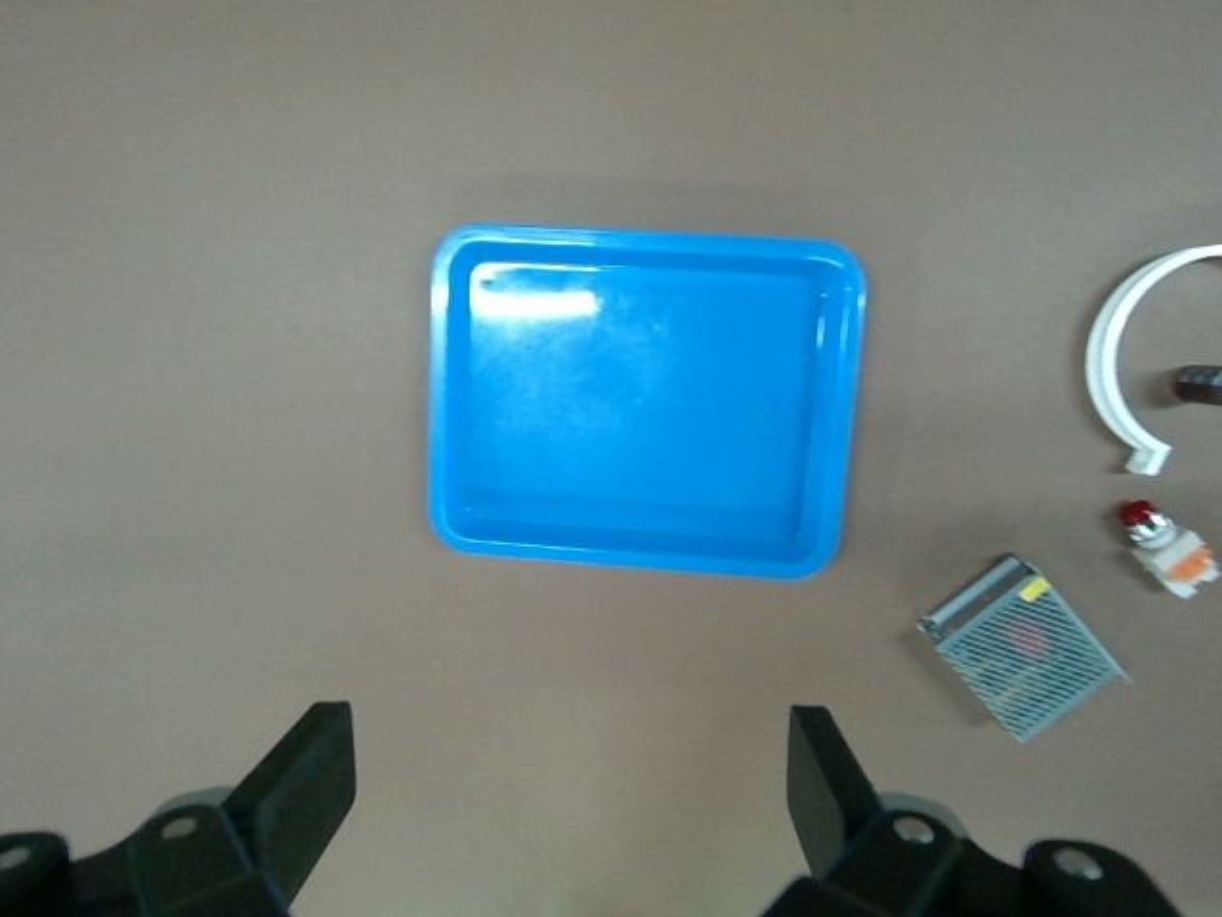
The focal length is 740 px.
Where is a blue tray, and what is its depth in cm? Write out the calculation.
Pixel: (642, 402)
Endpoints: (432, 388), (851, 413)
Span in the image = sqrt((851 - 432)^2 + (413 - 388)^2) = 420 px
True span: about 33.2 cm
Distance from the camera = focal length * true span / span in the image = 740 * 33.2 / 420 = 58.5 cm
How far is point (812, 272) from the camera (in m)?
0.57
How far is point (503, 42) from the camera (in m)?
0.57
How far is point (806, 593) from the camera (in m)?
0.63
